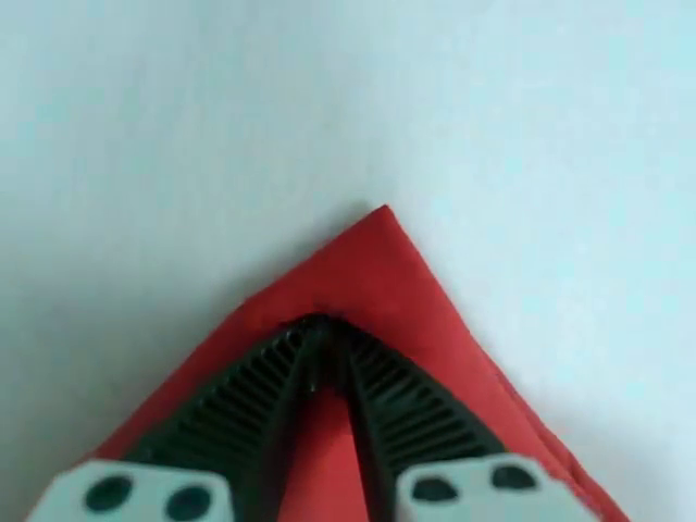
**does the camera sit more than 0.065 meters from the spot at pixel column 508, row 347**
Yes

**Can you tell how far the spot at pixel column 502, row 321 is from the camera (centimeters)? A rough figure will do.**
14 centimeters

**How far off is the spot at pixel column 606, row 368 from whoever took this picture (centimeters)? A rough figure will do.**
14 centimeters

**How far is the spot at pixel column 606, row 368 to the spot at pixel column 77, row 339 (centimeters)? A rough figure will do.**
14 centimeters

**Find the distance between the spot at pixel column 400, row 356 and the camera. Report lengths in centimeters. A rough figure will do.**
11 centimeters

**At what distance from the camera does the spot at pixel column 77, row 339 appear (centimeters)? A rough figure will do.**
13 centimeters

